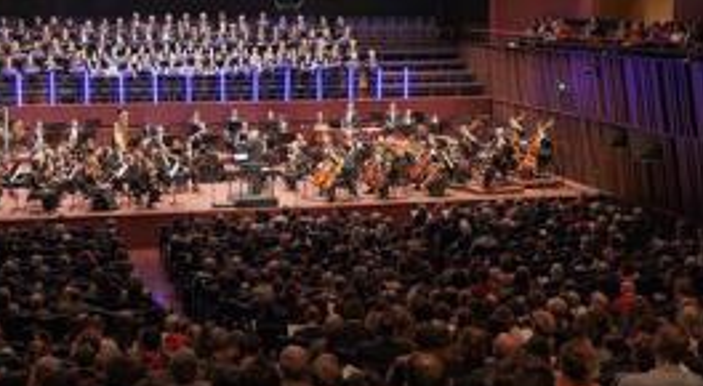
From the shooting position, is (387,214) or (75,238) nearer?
(75,238)

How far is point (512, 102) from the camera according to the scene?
26484mm

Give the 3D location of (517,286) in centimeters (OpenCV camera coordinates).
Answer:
(143, 80, 1126)

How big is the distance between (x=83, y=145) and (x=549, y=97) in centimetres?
876

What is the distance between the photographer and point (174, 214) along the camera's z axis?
63.9 ft

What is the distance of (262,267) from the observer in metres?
13.5

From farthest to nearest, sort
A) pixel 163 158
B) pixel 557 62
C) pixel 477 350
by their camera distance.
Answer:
pixel 557 62, pixel 163 158, pixel 477 350

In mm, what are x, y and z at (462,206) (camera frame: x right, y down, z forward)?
(1696, 210, 20216)

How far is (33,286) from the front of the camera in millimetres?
11916

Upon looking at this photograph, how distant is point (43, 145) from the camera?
71.4ft

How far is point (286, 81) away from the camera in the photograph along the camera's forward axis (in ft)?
85.7

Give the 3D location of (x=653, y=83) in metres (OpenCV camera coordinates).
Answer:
(4.74, -1.71, 20.84)

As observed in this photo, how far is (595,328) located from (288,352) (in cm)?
242

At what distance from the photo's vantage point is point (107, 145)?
22.8 metres

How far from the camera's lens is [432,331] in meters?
7.38

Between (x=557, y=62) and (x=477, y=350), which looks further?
(x=557, y=62)

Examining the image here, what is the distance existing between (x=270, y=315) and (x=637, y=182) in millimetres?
12924

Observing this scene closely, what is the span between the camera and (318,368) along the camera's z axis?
6369 mm

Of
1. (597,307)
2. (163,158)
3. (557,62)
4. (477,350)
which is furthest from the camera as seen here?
(557,62)

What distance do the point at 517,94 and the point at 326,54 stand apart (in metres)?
3.95

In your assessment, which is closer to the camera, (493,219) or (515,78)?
(493,219)

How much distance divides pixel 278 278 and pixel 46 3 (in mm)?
19427

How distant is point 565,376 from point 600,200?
1617 centimetres
